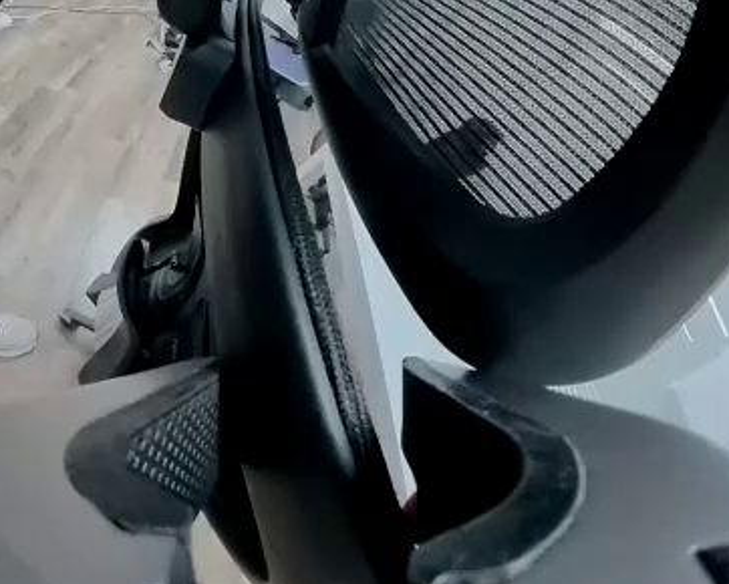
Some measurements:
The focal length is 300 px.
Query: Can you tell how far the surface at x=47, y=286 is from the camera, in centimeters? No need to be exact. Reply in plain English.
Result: The camera's distance to the surface at x=47, y=286 comes out to 58 cm.
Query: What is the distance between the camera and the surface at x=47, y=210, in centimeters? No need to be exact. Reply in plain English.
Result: Seen from the camera, the surface at x=47, y=210 lies at a depth of 59 cm.
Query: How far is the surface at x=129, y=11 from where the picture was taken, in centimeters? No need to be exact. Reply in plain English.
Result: The camera is separated from the surface at x=129, y=11 by 91 cm.
